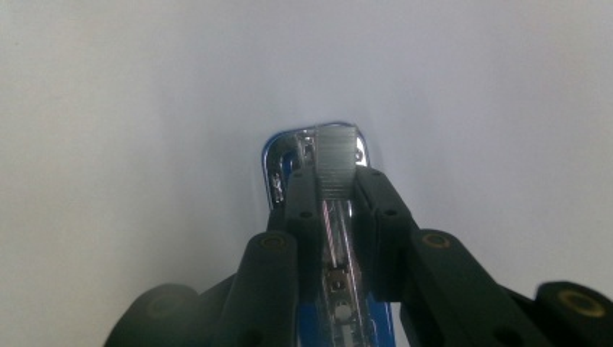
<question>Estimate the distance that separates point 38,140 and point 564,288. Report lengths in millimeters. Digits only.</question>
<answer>243</answer>
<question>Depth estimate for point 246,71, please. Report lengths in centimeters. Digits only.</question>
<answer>18.1</answer>
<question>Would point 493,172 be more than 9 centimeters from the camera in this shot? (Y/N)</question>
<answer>Y</answer>
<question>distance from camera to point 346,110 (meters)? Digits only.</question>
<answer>0.178</answer>
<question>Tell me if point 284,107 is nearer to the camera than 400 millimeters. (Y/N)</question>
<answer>Y</answer>
